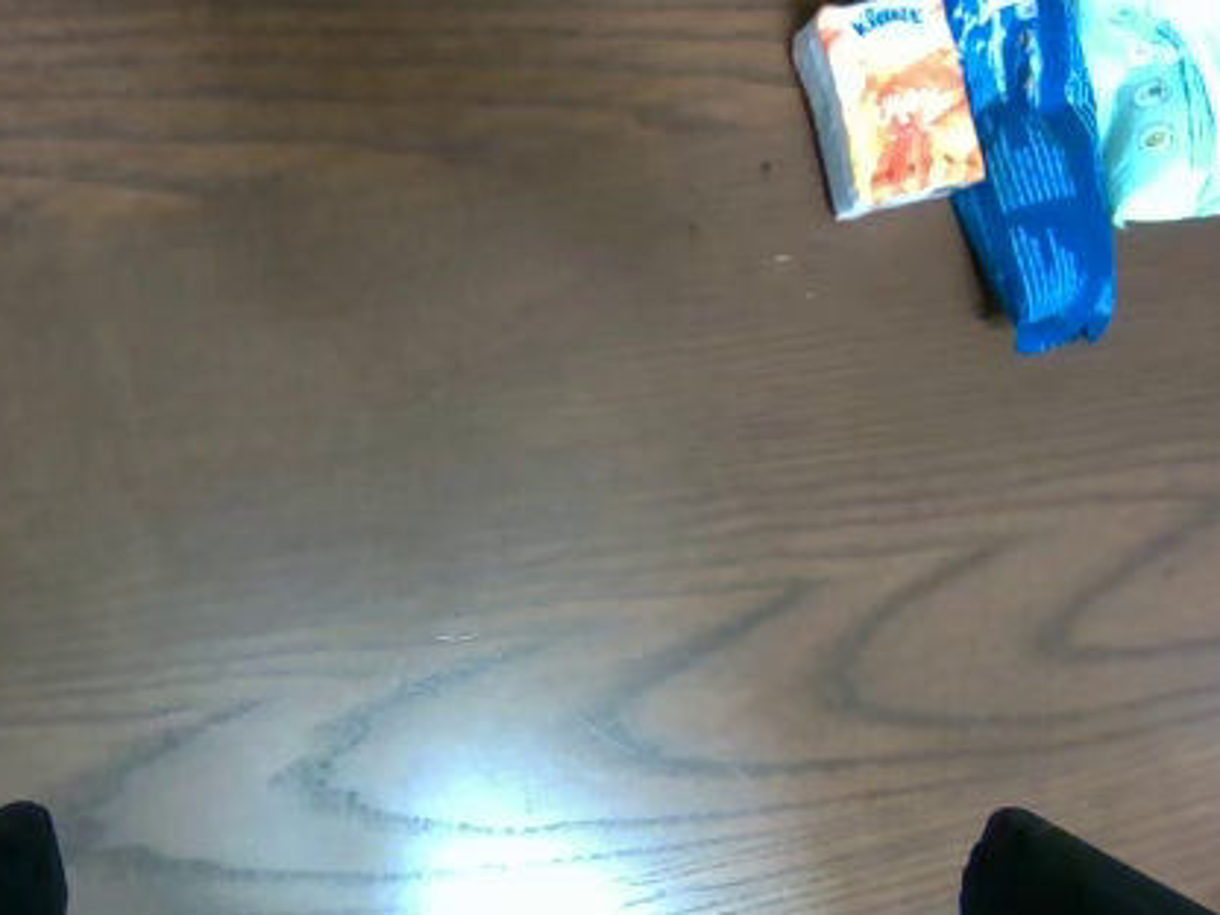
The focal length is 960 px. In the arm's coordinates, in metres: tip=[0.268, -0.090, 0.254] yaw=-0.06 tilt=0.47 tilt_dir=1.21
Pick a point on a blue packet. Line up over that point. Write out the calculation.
Blue packet: at (1033, 215)
Going straight down, the gripper lands at: (397, 604)
Error right in the image ~ 0.240 m
Error up in the image ~ 0.152 m
Image right, in the arm's axes = (cos(yaw), sin(yaw)) = (cos(-0.06), sin(-0.06)) = (0.998, -0.060)
Image up, in the arm's axes = (-sin(yaw), cos(yaw)) = (0.060, 0.998)
Move = error right * image right + error up * image up = 0.240 * (0.998, -0.060) + 0.152 * (0.060, 0.998) = (0.249, 0.137) m
Target = tip + move = (0.268, -0.090) + (0.249, 0.137) = (0.517, 0.047) m
Distance to move = sqrt(0.249**2 + 0.137**2) = 0.284 m
Lined up before the move (within 0.02 m)? 0.284 >= 0.02, so no
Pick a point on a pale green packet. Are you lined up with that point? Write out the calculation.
Pale green packet: at (1168, 42)
Going straight down, the gripper lands at: (397, 604)
Error right in the image ~ 0.299 m
Error up in the image ~ 0.223 m
Image right, in the arm's axes = (cos(yaw), sin(yaw)) = (cos(-0.06), sin(-0.06)) = (0.998, -0.060)
Image up, in the arm's axes = (-sin(yaw), cos(yaw)) = (0.060, 0.998)
Move = error right * image right + error up * image up = 0.299 * (0.998, -0.060) + 0.223 * (0.060, 0.998) = (0.312, 0.205) m
Target = tip + move = (0.268, -0.090) + (0.312, 0.205) = (0.580, 0.115) m
Distance to move = sqrt(0.312**2 + 0.205**2) = 0.373 m
Lined up (within 0.02 m)? 0.373 >= 0.02, so no
